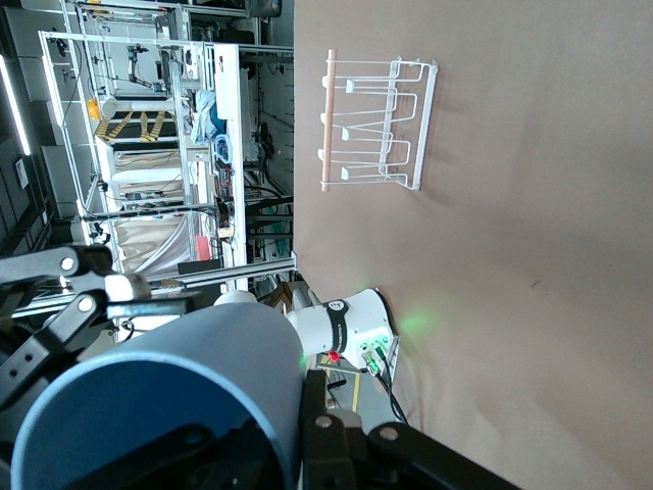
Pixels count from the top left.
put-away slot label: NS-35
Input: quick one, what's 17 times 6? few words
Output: It's 102
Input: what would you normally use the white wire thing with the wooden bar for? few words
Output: Holding or drying dishes
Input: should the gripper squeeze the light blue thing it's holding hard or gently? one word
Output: Gently
Input: How far from the camera would you say the surface at column 90, row 259 is?
Output: 23.8 cm.
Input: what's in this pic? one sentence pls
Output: A gripper holds a light blue cup near a brown tabletop with a white wire rack on it, with a white robot arm and metal-framed lab equipment nearby.
Input: Where along the depth axis is the cup near column 163, row 378, counting from the camera?
Output: 16.3 cm.
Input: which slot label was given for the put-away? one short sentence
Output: The slot label is NS-35.
Input: Distance of the surface at column 616, row 282 relative to the cup near column 163, row 378?
Output: 49.9 cm.
